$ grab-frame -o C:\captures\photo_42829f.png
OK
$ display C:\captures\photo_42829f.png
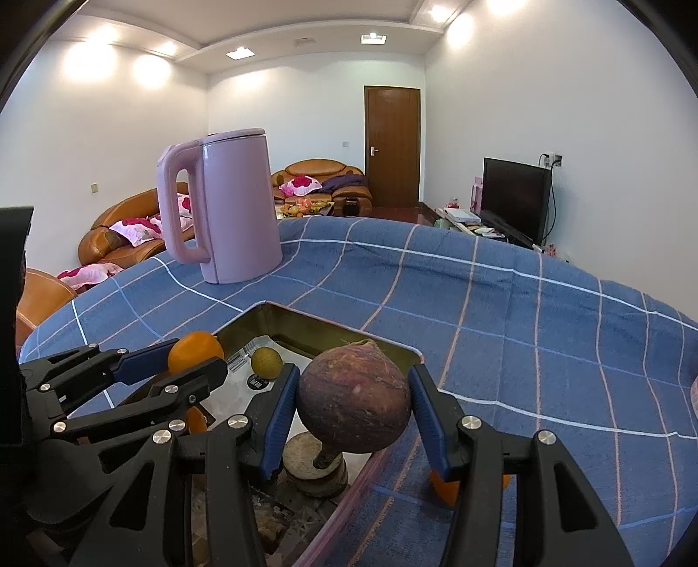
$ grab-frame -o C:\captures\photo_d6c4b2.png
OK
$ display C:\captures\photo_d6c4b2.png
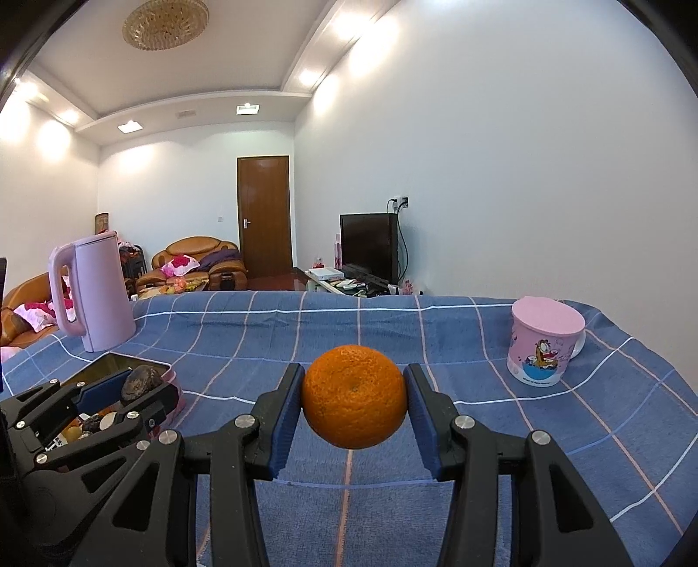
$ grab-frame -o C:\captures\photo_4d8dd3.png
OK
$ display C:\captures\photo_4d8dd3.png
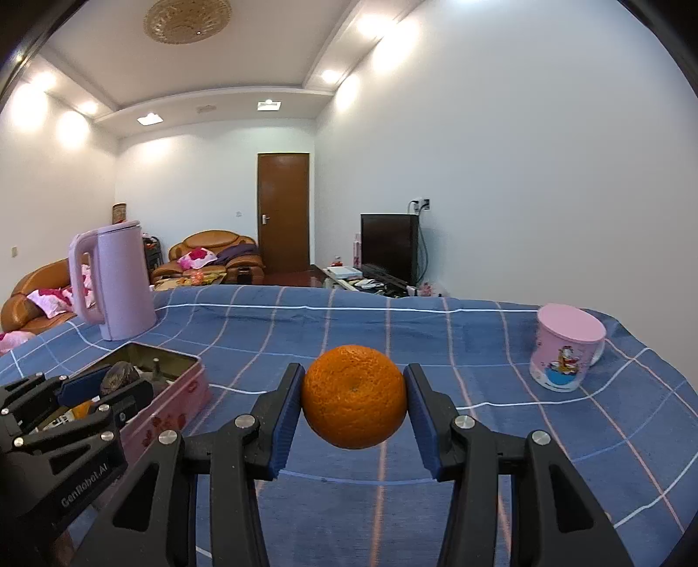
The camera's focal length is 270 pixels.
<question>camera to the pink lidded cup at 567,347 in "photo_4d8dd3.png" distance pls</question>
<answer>23 centimetres.</answer>
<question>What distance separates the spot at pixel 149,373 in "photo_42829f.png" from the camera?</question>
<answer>13 centimetres.</answer>
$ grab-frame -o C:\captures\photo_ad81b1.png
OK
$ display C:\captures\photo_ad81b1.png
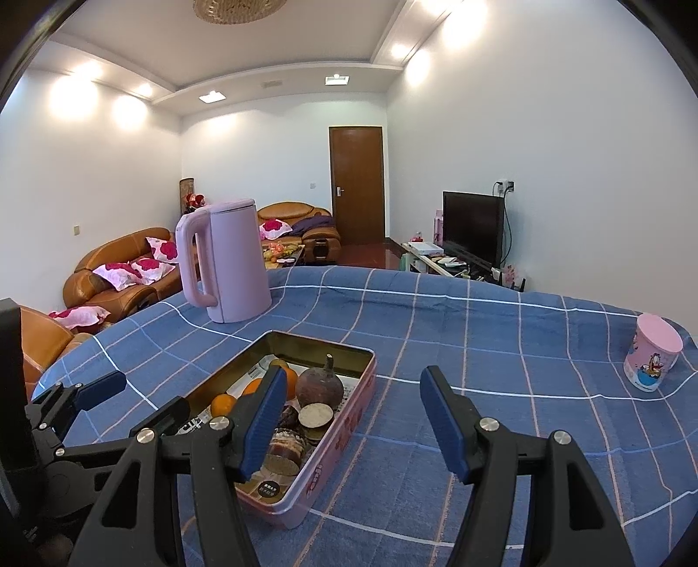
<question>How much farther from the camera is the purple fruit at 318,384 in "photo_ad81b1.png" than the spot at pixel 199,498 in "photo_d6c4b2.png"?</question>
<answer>11 centimetres.</answer>
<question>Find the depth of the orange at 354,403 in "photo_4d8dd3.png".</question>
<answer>9 centimetres.</answer>
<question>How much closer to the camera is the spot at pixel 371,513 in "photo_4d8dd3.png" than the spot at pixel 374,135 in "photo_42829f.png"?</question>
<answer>340 centimetres.</answer>
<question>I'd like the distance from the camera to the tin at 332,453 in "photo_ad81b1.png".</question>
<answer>19 centimetres.</answer>
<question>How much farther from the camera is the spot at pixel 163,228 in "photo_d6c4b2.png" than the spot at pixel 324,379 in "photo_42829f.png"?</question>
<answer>322 centimetres.</answer>
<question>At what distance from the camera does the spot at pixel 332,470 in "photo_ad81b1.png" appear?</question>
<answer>19 centimetres.</answer>
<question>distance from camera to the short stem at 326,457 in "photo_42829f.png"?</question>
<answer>10 centimetres.</answer>
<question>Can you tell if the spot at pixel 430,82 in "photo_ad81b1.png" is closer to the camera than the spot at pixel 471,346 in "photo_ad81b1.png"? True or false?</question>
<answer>False.</answer>
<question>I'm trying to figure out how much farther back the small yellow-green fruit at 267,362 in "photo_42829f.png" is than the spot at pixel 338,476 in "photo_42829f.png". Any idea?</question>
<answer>8 centimetres.</answer>
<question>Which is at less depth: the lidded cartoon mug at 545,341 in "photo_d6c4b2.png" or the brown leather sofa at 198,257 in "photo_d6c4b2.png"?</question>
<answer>The lidded cartoon mug.</answer>
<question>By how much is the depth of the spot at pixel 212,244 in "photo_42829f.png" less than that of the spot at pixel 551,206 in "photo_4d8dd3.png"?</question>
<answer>46 centimetres.</answer>
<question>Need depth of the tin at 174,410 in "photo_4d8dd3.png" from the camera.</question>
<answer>19 centimetres.</answer>
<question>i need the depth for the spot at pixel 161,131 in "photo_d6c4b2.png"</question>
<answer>285 centimetres.</answer>
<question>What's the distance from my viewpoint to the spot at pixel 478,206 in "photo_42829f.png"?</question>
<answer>196 centimetres.</answer>
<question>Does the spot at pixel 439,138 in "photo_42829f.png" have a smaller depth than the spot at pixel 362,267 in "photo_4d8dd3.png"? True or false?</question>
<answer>False.</answer>
